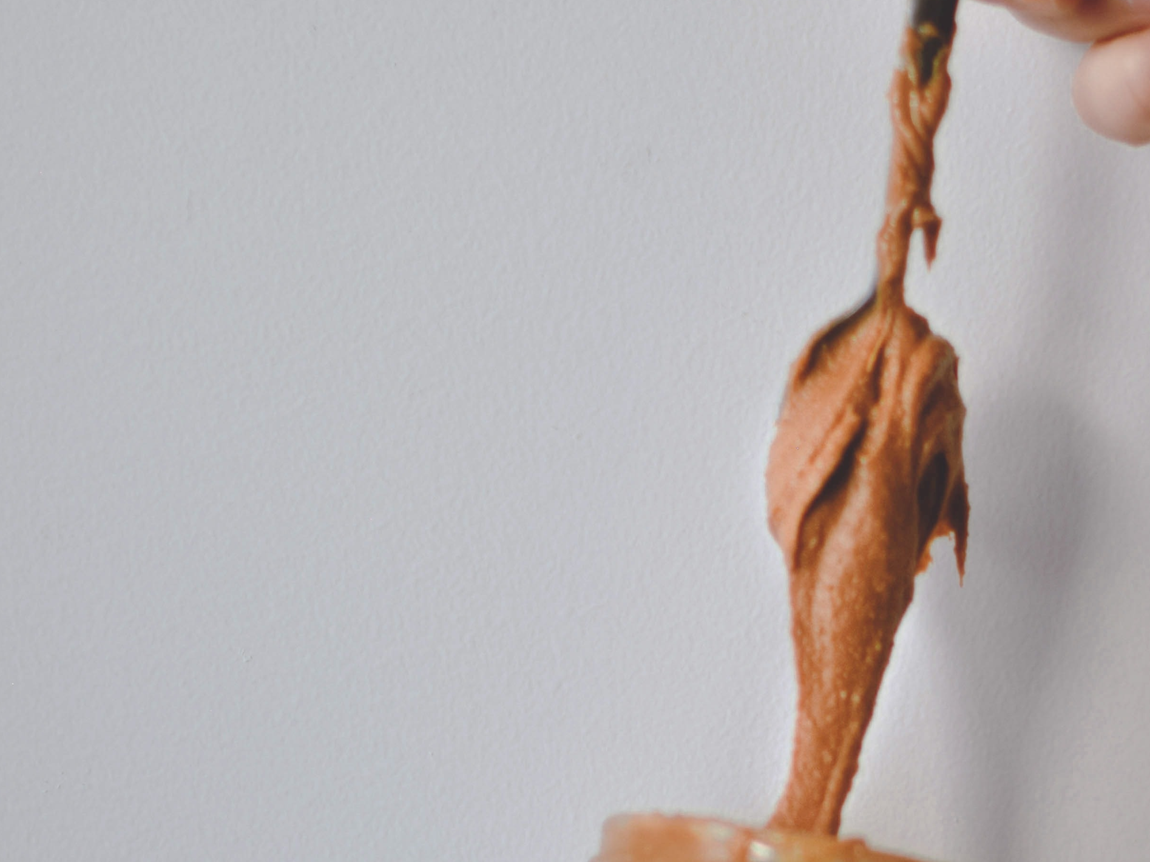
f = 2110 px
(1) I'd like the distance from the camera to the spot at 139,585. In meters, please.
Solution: Looks like 0.377 meters.
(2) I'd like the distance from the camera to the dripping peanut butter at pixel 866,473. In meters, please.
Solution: Looks like 0.340 meters.
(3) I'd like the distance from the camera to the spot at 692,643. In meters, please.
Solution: Looks like 0.381 meters.
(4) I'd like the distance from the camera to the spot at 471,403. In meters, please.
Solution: Looks like 0.383 meters.
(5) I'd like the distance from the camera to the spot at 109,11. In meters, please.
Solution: Looks like 0.385 meters.
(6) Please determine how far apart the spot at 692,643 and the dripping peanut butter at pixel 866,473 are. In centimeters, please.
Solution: Around 6.1 centimeters.
